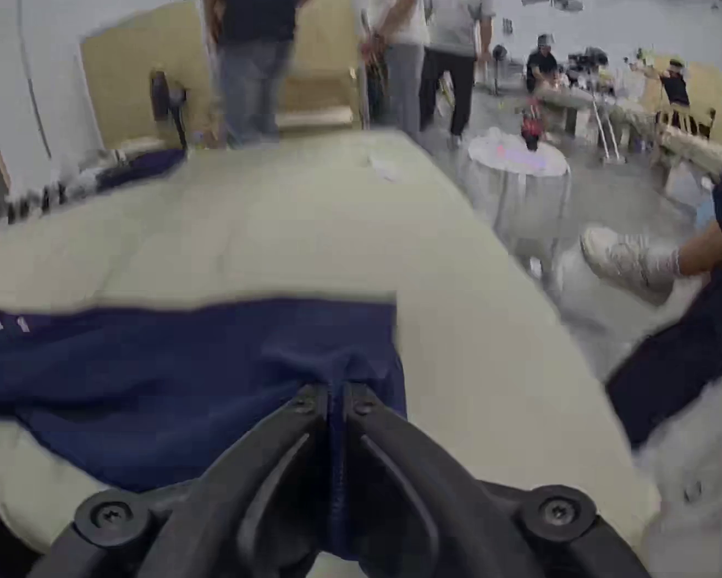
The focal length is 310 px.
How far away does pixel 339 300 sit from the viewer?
0.338m

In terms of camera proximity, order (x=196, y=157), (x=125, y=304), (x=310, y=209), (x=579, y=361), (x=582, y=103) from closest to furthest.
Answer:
1. (x=579, y=361)
2. (x=125, y=304)
3. (x=310, y=209)
4. (x=196, y=157)
5. (x=582, y=103)

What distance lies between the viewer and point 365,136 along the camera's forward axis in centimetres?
92.7

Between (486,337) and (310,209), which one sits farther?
(310,209)

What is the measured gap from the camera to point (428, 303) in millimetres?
329

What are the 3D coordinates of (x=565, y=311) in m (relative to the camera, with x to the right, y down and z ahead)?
(0.673, 0.090, 0.898)

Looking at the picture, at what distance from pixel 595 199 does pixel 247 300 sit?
6.959 ft

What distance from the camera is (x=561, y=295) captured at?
3.123ft

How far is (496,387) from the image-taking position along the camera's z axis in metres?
0.245

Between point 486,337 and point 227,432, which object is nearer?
point 227,432

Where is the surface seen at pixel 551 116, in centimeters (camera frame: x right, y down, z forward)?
(246.2, -206.0, 308.9)

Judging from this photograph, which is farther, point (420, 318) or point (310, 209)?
point (310, 209)

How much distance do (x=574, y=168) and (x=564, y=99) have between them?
4.968 feet

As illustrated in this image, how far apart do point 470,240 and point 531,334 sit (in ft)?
0.586

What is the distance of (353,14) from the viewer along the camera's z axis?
1.356m

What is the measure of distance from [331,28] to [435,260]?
1833mm

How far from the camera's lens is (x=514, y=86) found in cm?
564.1

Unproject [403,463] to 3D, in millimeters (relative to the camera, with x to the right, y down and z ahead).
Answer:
(11, 43, 70)

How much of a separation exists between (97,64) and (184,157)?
1.620 m

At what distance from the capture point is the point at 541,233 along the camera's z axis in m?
0.911

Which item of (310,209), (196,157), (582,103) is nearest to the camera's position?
(310,209)

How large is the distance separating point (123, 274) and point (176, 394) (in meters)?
0.291

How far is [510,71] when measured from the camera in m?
5.441
